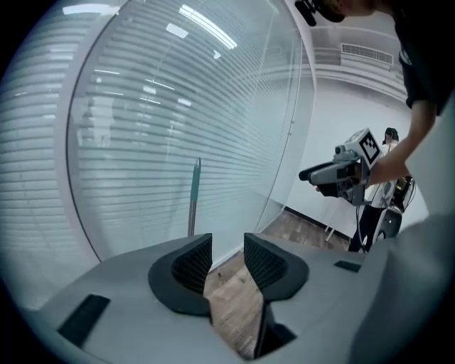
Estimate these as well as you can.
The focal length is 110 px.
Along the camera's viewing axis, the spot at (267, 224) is 136.2 cm out.
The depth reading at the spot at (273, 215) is 139.8 cm.
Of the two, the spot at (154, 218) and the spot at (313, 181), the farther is the spot at (154, 218).
